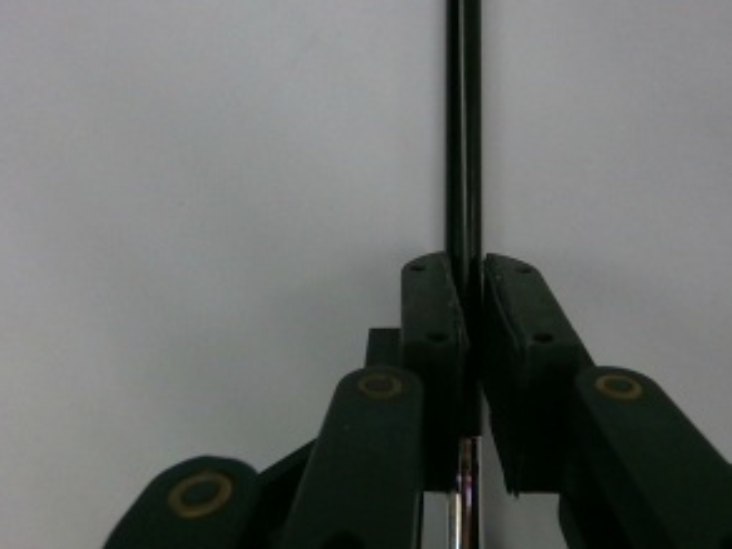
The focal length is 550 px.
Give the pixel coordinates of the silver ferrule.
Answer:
(465, 475)

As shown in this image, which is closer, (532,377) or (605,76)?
(532,377)

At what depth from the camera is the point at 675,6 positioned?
0.11 metres

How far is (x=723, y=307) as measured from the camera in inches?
4.17

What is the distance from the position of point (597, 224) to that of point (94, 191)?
0.356ft

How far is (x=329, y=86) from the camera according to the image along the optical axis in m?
0.12

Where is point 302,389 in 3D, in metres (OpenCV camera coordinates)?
(-0.013, 0.024, 0.116)

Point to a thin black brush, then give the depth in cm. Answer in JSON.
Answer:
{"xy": [465, 116], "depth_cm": 10.7}

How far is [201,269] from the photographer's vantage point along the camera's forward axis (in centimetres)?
12.0

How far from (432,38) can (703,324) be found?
83mm

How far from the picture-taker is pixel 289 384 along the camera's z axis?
116 mm

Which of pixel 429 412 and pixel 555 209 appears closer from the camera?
pixel 429 412

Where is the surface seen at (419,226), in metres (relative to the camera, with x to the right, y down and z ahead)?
(0.011, -0.010, 0.112)

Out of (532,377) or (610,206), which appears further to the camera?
(610,206)

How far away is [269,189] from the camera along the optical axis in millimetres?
119

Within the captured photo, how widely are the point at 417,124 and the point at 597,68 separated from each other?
4.1 centimetres

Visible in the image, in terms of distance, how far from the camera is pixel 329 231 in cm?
11.7

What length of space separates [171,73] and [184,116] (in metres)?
0.01

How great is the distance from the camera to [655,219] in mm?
108
